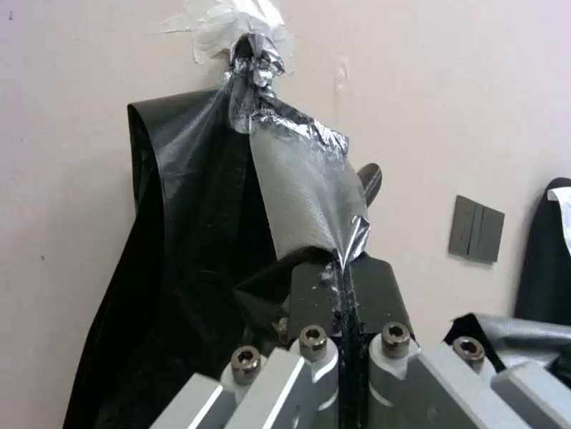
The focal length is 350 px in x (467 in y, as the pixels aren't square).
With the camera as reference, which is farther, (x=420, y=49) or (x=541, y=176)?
(x=541, y=176)

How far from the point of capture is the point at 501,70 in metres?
0.638

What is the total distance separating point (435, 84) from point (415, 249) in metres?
0.215

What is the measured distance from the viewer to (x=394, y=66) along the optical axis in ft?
1.785

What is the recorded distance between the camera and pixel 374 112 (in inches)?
20.95

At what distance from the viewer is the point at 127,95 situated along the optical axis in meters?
0.403

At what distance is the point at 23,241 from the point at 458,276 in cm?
66.3

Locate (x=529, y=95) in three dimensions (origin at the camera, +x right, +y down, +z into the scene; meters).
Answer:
(0.493, -0.180, 0.673)

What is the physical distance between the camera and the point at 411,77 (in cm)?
55.9

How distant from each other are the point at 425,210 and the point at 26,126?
558mm

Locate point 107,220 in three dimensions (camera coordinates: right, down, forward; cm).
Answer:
(-20.2, 0.6, 41.1)

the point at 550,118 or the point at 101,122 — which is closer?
the point at 101,122

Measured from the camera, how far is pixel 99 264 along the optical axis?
41.3 cm

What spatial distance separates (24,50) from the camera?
0.362m

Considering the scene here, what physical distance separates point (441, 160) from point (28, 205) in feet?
1.934

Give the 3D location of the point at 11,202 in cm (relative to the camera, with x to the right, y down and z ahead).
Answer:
(-27.6, -0.9, 36.9)

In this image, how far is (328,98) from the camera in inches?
19.41

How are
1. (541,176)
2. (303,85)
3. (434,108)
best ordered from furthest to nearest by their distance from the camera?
1. (541,176)
2. (434,108)
3. (303,85)

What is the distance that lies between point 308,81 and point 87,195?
0.940 feet

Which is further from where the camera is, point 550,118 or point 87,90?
point 550,118

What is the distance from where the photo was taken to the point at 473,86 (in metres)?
0.613

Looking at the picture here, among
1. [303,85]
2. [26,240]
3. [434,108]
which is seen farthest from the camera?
[434,108]

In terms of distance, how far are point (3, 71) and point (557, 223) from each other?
917mm
